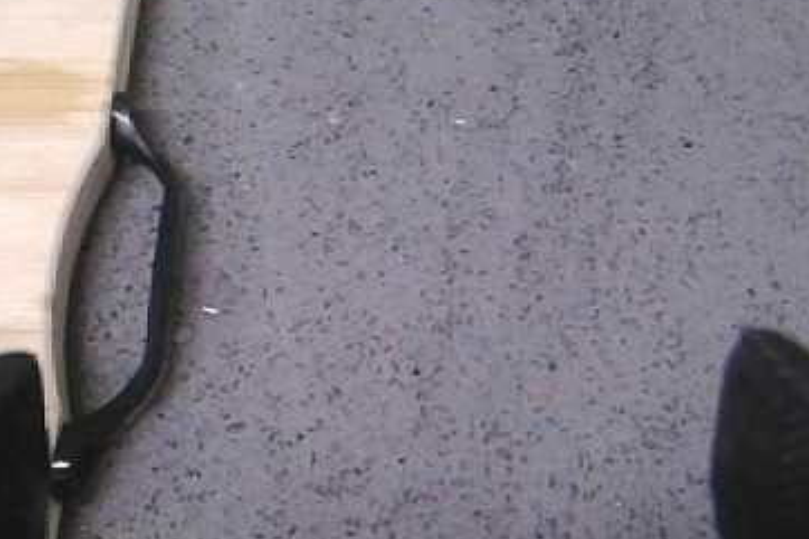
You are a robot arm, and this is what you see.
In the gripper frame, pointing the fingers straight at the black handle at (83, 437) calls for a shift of 7.1 cm to the left and 8.8 cm down.
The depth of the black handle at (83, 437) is 25.6 cm.
